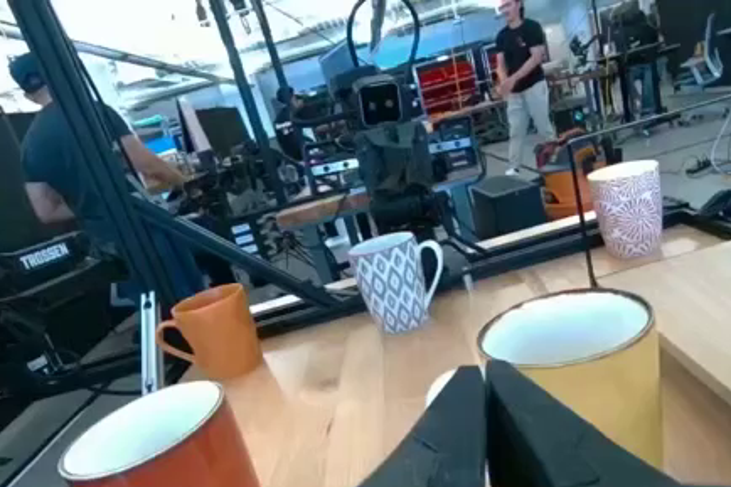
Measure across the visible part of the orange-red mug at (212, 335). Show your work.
True span ~ 11.8 cm
Edges: (163, 350), (253, 323)
Span in the image = sqrt((253 - 163)**2 + (350 - 323)**2) = 94 px
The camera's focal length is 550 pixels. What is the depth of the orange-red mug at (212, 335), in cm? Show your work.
Depth = focal length * true span / span in the image = 550 * 11.8 / 94 = 69.0 cm
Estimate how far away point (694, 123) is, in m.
4.708
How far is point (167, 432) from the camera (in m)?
0.310
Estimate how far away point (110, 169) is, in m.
0.684
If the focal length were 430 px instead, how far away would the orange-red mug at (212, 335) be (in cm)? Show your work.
Depth = focal length * true span / span in the image = 430 * 11.8 / 94 = 54.0 cm
